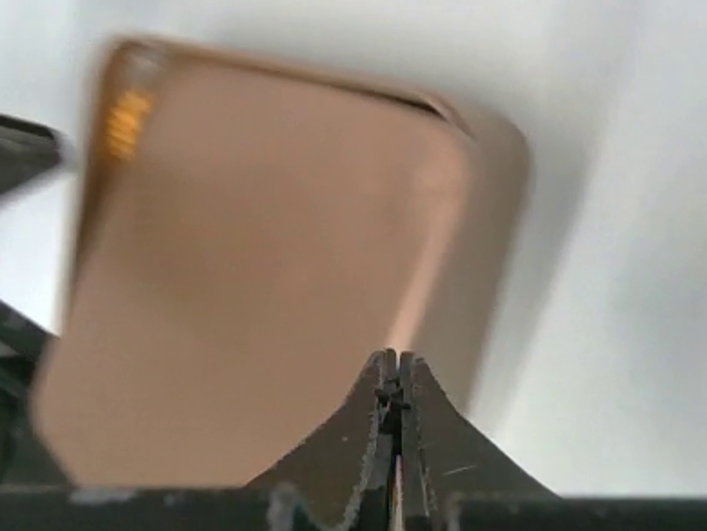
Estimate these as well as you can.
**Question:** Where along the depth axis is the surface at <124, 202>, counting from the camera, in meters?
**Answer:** Around 0.308 m.

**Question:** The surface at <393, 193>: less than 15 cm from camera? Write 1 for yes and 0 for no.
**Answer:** 0

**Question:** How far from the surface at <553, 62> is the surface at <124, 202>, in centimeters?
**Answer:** Around 18.3 cm.

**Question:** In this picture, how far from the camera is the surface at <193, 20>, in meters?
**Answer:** Around 0.359 m.

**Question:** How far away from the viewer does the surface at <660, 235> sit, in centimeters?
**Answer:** Around 23.6 cm.

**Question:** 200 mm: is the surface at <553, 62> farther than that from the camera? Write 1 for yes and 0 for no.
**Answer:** 1

